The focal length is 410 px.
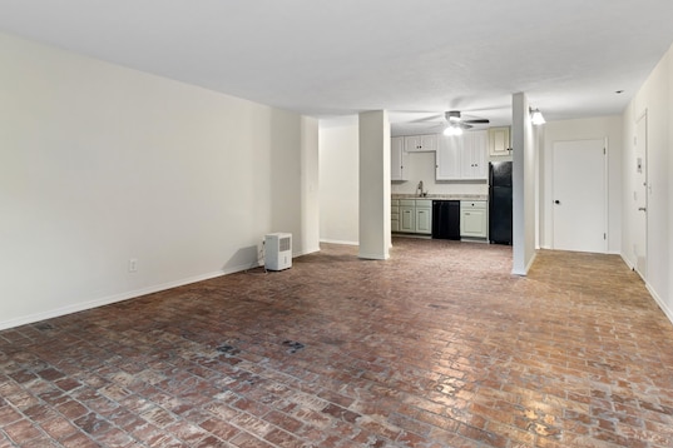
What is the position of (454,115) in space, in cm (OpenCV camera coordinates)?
(187, -174, 655)

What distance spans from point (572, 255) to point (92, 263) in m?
7.00

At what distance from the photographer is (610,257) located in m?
6.90

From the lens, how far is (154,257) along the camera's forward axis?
4.53 meters

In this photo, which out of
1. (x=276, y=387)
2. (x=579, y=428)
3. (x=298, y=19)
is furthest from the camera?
(x=298, y=19)

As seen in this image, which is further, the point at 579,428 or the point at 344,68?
the point at 344,68

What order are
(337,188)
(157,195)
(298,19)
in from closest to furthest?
(298,19) → (157,195) → (337,188)

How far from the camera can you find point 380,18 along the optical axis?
116 inches

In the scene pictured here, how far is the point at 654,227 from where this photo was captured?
431 centimetres

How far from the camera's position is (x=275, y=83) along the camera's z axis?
4743mm

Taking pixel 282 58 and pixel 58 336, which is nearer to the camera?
pixel 58 336

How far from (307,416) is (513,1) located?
112 inches

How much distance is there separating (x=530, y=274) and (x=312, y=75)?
3.77 m

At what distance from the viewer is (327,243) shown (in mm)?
8445

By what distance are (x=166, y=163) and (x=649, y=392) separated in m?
4.60

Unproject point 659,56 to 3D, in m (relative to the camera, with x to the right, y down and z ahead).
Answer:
(3.03, -1.58, 3.91)

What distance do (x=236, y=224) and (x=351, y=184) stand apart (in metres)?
3.31

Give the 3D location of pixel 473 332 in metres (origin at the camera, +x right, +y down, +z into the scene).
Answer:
(1.09, 0.86, 3.37)

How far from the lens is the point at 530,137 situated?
6338 mm

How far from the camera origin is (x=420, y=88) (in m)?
5.02

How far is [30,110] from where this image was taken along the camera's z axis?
337cm

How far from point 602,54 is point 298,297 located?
3.75 meters

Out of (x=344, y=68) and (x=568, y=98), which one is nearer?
(x=344, y=68)
